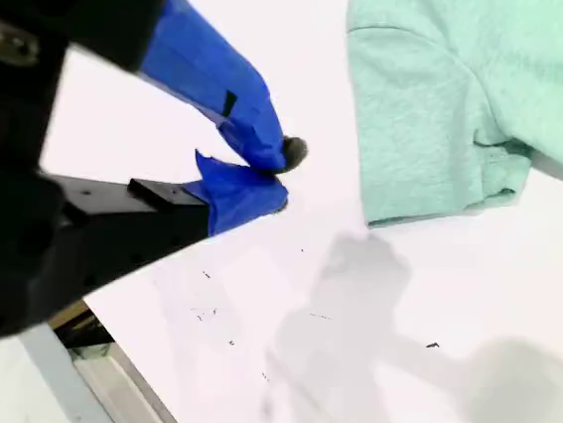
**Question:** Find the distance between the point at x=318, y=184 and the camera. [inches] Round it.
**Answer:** 7 inches

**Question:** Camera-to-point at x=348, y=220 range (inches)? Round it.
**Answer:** 7 inches

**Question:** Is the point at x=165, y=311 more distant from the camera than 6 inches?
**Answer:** Yes

